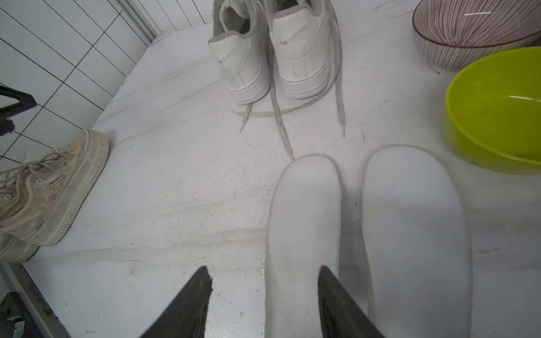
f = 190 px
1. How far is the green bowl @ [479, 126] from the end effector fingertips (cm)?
26.5 centimeters
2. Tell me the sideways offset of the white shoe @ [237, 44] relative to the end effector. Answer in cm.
left 3.9 centimeters
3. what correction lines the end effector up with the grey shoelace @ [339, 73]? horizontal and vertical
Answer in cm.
right 12.2 centimeters and up 8.0 centimeters
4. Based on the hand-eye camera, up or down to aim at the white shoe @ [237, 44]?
up
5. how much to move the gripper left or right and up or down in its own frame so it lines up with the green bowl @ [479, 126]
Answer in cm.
right 22.5 centimeters and up 3.7 centimeters
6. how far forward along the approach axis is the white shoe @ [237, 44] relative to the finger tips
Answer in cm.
25.2 centimeters
